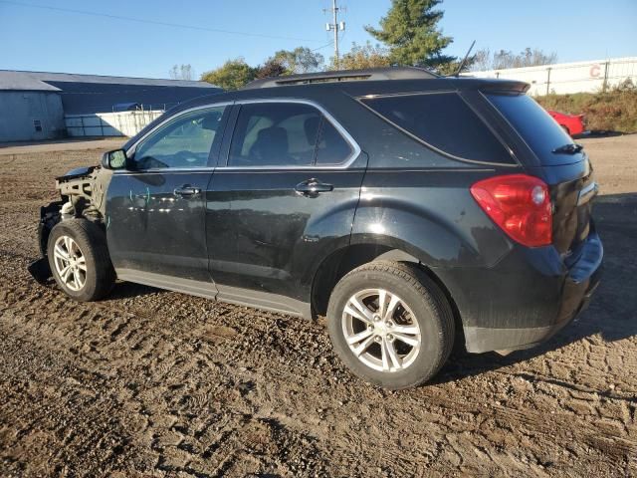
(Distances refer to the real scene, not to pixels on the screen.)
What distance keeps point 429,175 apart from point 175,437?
2048mm

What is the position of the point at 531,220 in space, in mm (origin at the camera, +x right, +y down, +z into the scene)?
(1155, -100, 2811)

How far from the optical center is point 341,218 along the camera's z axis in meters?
3.26

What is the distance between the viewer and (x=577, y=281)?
2963 millimetres

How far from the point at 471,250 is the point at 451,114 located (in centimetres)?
84

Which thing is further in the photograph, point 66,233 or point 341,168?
point 66,233

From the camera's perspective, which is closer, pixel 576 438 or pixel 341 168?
pixel 576 438

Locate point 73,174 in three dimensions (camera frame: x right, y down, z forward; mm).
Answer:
(-2556, -669, 5414)

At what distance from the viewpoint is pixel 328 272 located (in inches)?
139

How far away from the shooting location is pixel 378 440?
2770 millimetres

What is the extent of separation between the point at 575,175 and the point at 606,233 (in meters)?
3.95

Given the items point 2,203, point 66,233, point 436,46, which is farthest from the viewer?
point 436,46

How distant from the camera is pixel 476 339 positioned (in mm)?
3043

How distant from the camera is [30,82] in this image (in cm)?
5416

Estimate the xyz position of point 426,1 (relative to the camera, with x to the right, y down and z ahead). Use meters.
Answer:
(8.54, -18.78, 41.12)

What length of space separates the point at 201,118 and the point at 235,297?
147cm

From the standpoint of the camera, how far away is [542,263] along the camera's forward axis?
283cm

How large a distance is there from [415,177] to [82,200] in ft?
12.4

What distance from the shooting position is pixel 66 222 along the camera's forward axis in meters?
4.93

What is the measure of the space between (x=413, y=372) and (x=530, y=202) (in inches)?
47.3

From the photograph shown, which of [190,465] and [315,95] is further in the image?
[315,95]

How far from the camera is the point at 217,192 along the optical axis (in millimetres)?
3854

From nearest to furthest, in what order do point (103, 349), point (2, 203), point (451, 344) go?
point (451, 344) → point (103, 349) → point (2, 203)
